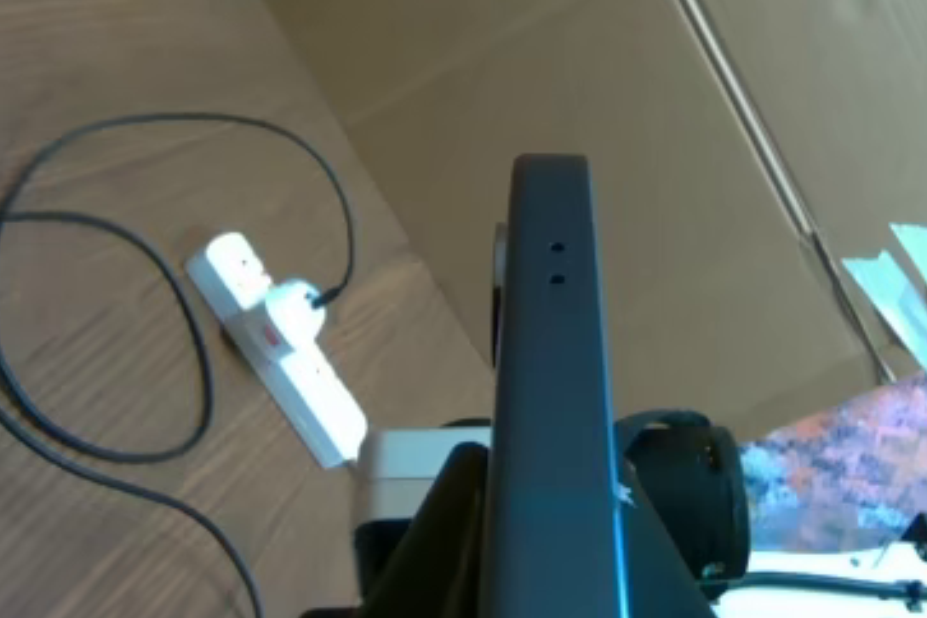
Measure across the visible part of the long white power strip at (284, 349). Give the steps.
Actual size ≈ 6.5 cm
Edges: (256, 369), (323, 322)
Size in the image = sqrt((323 - 256)^2 + (369 - 322)^2) = 82 px
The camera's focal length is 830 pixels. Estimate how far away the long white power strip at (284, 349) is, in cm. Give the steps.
Depth = focal length * actual size / size in the image = 830 * 6.5 / 82 = 65.8 cm
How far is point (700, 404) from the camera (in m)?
1.047
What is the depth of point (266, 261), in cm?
74.1
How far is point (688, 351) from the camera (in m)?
1.030
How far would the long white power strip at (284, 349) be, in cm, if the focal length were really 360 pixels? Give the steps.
Depth = focal length * actual size / size in the image = 360 * 6.5 / 82 = 28.5 cm
